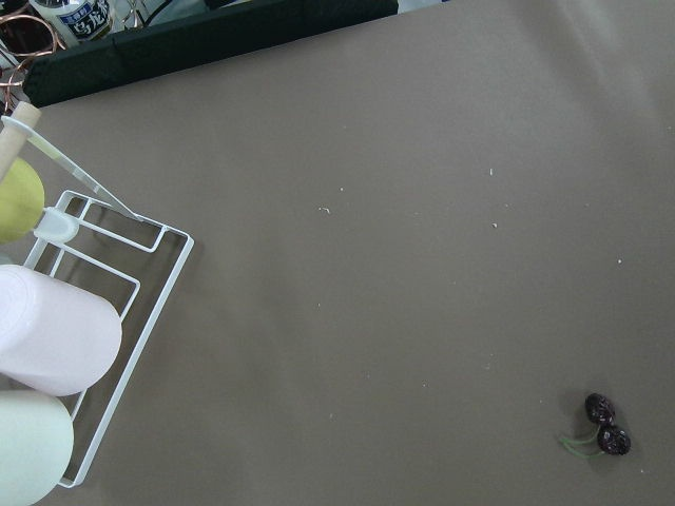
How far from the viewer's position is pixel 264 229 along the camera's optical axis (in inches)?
18.32

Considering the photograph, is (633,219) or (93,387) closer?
(93,387)

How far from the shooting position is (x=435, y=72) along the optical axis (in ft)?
1.680

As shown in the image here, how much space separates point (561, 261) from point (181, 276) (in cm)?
35.1

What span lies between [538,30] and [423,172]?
21.3 centimetres

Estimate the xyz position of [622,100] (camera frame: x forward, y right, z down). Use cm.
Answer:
(50.2, 29.2, -15.9)

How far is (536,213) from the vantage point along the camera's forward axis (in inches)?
18.43

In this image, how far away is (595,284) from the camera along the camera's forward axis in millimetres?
448

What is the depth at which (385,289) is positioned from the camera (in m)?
0.448

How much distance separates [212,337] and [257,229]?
0.108m

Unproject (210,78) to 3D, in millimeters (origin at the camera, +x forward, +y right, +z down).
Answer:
(512, -133, -185)

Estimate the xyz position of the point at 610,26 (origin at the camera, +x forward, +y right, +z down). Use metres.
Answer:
(0.527, 0.294, -0.248)

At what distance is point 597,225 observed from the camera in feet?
1.523

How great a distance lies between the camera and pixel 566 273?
45.1cm

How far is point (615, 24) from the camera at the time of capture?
528 mm

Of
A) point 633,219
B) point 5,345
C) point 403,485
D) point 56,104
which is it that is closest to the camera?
point 5,345

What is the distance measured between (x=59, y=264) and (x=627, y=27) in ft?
2.064

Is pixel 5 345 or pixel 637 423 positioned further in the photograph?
pixel 637 423

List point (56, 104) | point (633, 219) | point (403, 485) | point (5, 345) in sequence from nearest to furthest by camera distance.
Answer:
point (5, 345), point (403, 485), point (633, 219), point (56, 104)

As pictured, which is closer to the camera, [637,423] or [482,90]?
[637,423]

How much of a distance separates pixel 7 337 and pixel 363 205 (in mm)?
303

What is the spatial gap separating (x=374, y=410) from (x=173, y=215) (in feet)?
0.852

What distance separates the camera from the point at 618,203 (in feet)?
1.543
